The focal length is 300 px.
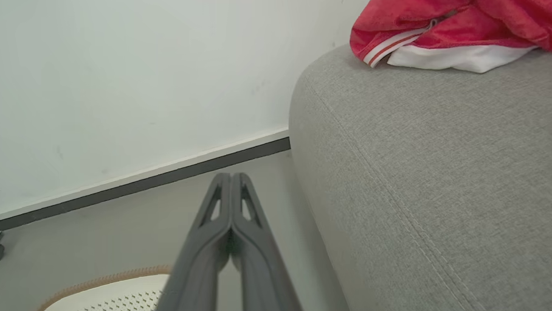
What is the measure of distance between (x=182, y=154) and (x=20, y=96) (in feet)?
1.375

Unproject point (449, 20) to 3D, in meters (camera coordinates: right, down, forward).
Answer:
(0.162, -0.126, 0.299)

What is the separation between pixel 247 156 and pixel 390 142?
1.949ft

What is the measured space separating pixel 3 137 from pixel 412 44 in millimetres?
929

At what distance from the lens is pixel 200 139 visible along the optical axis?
0.795 meters

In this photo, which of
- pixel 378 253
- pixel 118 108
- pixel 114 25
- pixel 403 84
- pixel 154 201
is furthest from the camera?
pixel 154 201

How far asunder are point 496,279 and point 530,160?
8.7 cm

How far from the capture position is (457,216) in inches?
8.47

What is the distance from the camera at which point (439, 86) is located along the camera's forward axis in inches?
11.98

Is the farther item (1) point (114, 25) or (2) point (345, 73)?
(1) point (114, 25)

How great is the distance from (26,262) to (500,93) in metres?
1.046

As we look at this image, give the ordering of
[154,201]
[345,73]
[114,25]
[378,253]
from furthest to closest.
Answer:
[154,201], [114,25], [345,73], [378,253]

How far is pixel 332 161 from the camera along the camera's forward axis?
0.340 meters

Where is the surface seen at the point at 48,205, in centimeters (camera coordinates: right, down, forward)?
(-69.6, 15.3, 81.0)

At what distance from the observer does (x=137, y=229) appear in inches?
29.20

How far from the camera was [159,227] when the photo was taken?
28.75 inches

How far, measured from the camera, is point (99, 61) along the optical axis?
2.067ft

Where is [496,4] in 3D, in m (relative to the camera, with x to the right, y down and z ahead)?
(0.183, -0.126, 0.266)

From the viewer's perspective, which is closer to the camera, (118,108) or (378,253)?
(378,253)

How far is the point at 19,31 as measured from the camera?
0.560 m

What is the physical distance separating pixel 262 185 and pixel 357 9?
1.515ft

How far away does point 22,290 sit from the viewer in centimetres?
64.4

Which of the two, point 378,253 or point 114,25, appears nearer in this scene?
point 378,253
